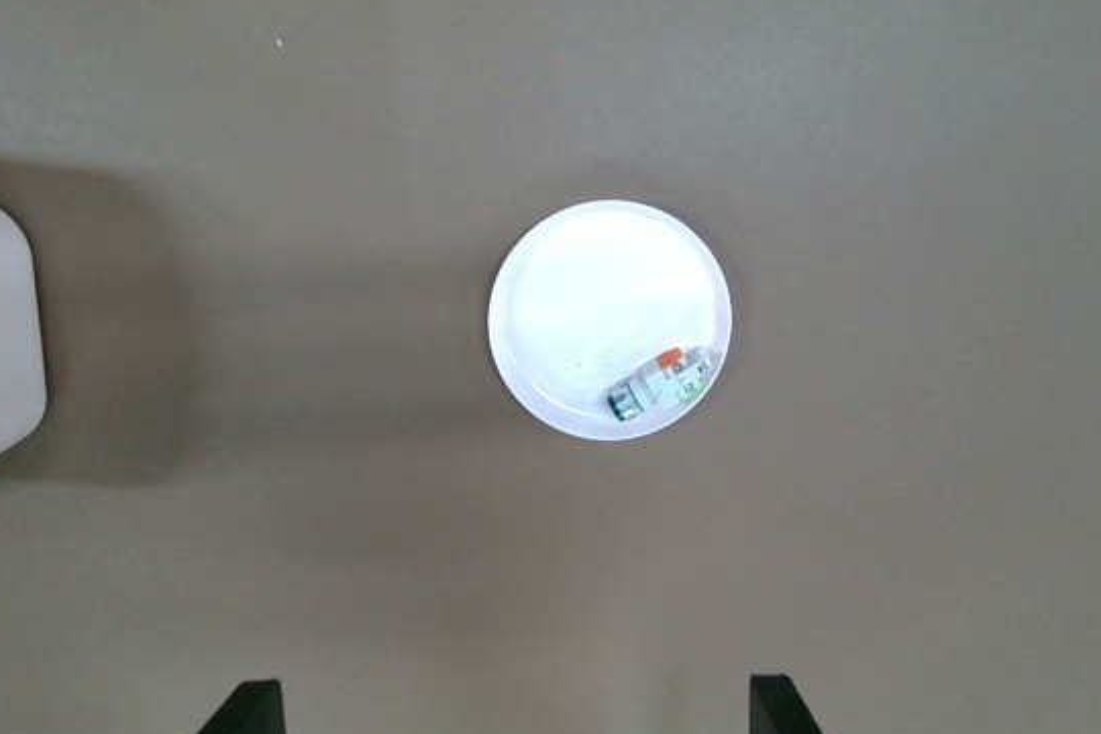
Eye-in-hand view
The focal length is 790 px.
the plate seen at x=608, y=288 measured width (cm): 18
